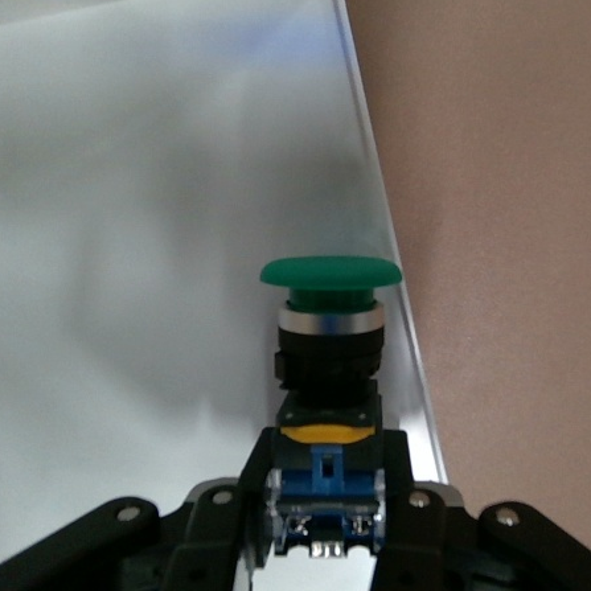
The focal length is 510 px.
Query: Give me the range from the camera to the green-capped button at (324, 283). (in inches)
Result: I'd estimate 5.3 inches.
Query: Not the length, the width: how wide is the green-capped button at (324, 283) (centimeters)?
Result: I'd say 1.5 centimeters.
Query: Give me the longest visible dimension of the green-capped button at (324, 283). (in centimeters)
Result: About 3.2 centimeters.
